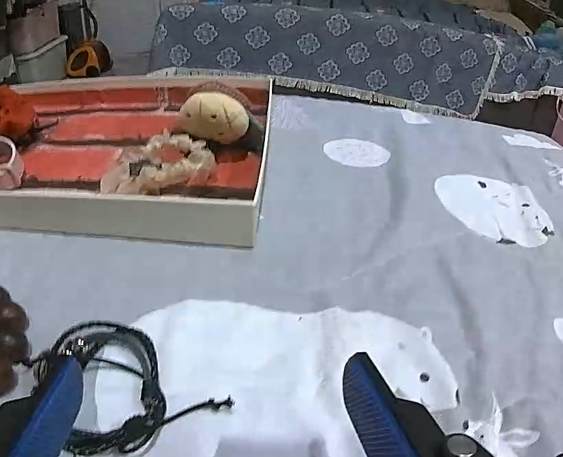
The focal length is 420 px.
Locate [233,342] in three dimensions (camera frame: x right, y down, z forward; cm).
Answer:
(-2.3, 5.7, 20.7)

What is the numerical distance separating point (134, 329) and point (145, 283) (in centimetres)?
4.1

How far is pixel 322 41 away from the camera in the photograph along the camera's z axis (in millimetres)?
1380

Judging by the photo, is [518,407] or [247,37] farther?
[247,37]

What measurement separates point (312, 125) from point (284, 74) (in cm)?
111.3

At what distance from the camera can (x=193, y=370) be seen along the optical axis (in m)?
0.191

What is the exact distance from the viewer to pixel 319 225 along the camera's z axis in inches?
11.38

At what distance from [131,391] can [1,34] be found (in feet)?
9.246

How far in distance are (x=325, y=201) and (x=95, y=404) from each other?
8.32 inches

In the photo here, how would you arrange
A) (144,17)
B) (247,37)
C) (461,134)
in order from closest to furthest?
(461,134) < (247,37) < (144,17)

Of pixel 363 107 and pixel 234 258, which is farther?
pixel 363 107

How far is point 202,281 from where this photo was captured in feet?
0.787

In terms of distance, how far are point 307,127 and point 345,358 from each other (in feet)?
0.891

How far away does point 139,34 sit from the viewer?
3127 millimetres

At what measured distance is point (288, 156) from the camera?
366 mm

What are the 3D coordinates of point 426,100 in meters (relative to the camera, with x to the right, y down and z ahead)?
(0.565, -0.484, 1.503)

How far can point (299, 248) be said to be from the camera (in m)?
0.269

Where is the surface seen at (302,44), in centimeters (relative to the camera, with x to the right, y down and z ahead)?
(9.1, -64.0, 138.3)

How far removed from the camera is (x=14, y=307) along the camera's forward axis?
191 mm

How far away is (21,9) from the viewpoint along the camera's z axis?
1.879 metres

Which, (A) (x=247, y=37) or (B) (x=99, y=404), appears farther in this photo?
(A) (x=247, y=37)

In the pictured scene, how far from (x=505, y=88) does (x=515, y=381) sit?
63.63 inches

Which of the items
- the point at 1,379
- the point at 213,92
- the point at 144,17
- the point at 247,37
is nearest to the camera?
the point at 1,379
